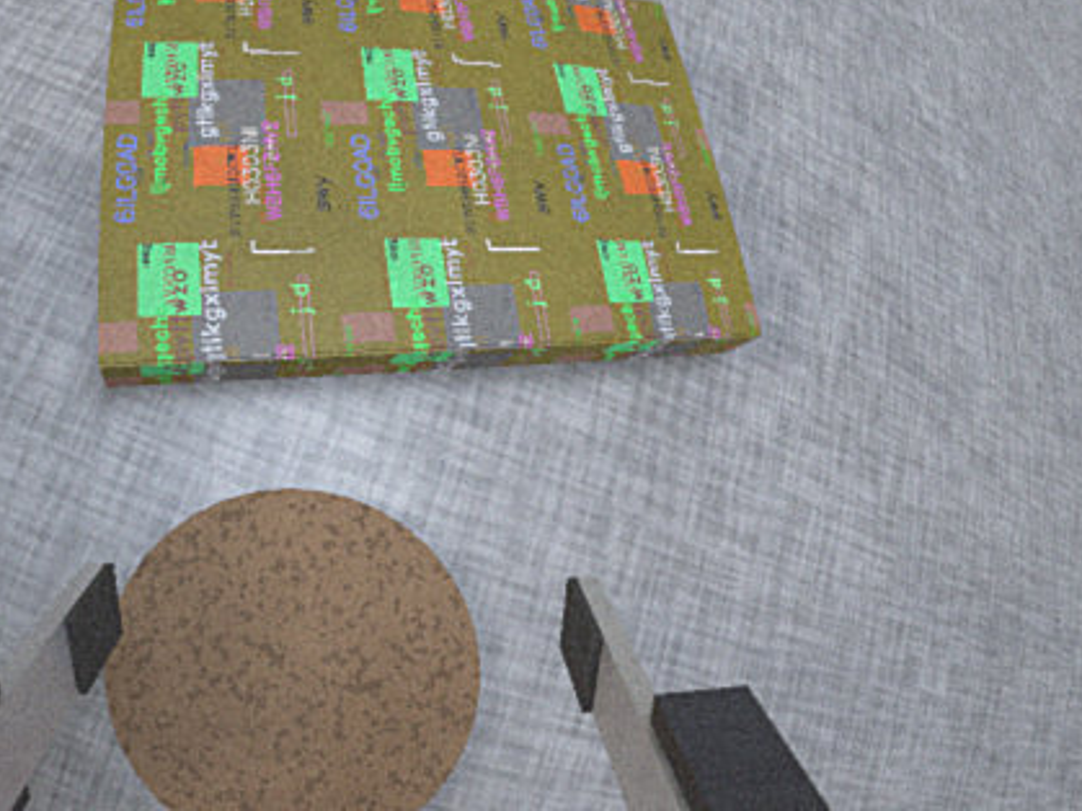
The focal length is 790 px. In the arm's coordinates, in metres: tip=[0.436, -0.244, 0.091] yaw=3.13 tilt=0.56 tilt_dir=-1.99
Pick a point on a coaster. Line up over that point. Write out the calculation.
Coaster: pixel (293, 659)
Going straight down, the gripper lands at: (293, 606)
Error right in the image ≈ 0.000 m
Error up in the image ≈ -0.015 m
Image right, in the arm's axes = (cos(yaw), sin(yaw)) = (cos(3.13), sin(3.13)) = (-1.000, 0.012)
Image up, in the arm's axes = (-sin(yaw), cos(yaw)) = (-0.012, -1.000)
Move = error right * image right + error up * image up = 0.000 * (-1.000, 0.012) + (-0.015) * (-0.012, -1.000) = (0.000, 0.015) m
Goal = tip + move = (0.436, -0.244) + (0.000, 0.015) = (0.436, -0.229) m
Distance to move = sqrt(0.000^2 + 0.015^2) = 0.015 m
Lined up to begin with (within 0.02 m)? 0.015 < 0.02, so yes
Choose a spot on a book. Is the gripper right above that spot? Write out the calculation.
Book: pixel (398, 176)
Going straight down, the gripper lands at: (293, 606)
Error right in the image ≈ 0.023 m
Error up in the image ≈ 0.122 m
Image right, in the arm's axes = (cos(yaw), sin(yaw)) = (cos(3.13), sin(3.13)) = (-1.000, 0.012)
Image up, in the arm's axes = (-sin(yaw), cos(yaw)) = (-0.012, -1.000)
Move = error right * image right + error up * image up = 0.023 * (-1.000, 0.012) + 0.122 * (-0.012, -1.000) = (-0.024, -0.122) m
Goal = tip + move = (0.436, -0.244) + (-0.024, -0.122) = (0.412, -0.366) m
Distance to move = sqrt((-0.024)^2 + (-0.122)^2) = 0.124 m
Lined up (within 0.02 m)? 0.124 >= 0.02, so no
